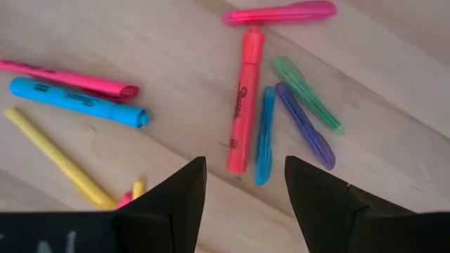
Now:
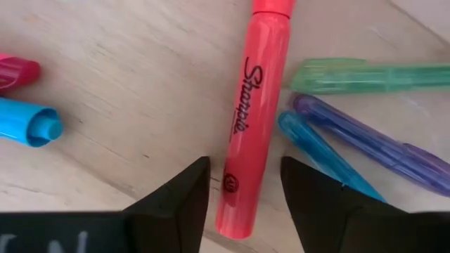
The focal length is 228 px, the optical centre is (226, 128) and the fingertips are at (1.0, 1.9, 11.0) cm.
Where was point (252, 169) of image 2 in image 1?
[244, 135]
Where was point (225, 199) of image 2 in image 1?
[231, 151]
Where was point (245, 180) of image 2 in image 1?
[241, 142]
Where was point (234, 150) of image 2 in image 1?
[235, 127]
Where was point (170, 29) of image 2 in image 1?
[202, 68]
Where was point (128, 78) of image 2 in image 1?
[181, 93]
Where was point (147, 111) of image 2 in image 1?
[190, 109]
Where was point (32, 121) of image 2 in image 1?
[138, 116]
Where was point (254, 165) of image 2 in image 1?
[245, 132]
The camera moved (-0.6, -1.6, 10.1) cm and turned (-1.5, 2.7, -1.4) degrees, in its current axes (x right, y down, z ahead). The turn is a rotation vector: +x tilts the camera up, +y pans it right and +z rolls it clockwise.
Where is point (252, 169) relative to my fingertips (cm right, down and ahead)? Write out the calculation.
Same point in image 1: (244, 135)
Lens distortion: small
With the camera's turn undone = (244, 135) rotated by (1.5, -2.7, 1.4) degrees = (233, 129)
Parallax in y = 129 - 169 = -40 px
Pixels from centre = 129 - 128 = 1 px
Depth = (focal length × move down - pixels from centre × move ahead) / parallax = (228 × (-1.6) - 1 × 10.1) / (-40) = (-364.8 - 10.1) / (-40) = -374.9 / (-40) = 9.4 cm
Right of the camera = (x - centre x) × depth / focal length = (252 - 226) × 9.4 / 228 = 1.1 cm
Down from the camera = (y - centre y) × depth / focal length = (169 - 128) × 9.4 / 228 = 1.7 cm
Offset = (right, down, depth) - fingertips = (1.1, 1.7, 9.4) - (1.0, 1.9, 11.0) = (0.1, -0.2, -1.6) cm
Between the fingers? yes
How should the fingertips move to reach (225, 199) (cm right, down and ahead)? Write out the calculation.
Same point in image 1: (231, 151)
Lens distortion: small
With the camera's turn undone = (231, 151) rotated by (1.5, -2.7, 1.4) degrees = (220, 145)
Parallax in y = 145 - 199 = -54 px
Pixels from centre = 145 - 128 = 17 px
Depth = (focal length × move down - pixels from centre × move ahead) / parallax = (228 × (-1.6) - 17 × 10.1) / (-54) = (-364.8 - 171.7) / (-54) = -536.5 / (-54) = 9.9 cm
Right of the camera = (x - centre x) × depth / focal length = (225 - 226) × 9.9 / 228 = 0.0 cm
Down from the camera = (y - centre y) × depth / focal length = (199 - 128) × 9.9 / 228 = 3.1 cm
Offset = (right, down, depth) - fingertips = (0.0, 3.1, 9.9) - (1.0, 1.9, 11.0) = (-1.0, 1.2, -1.1) cm
Between the fingers? yes
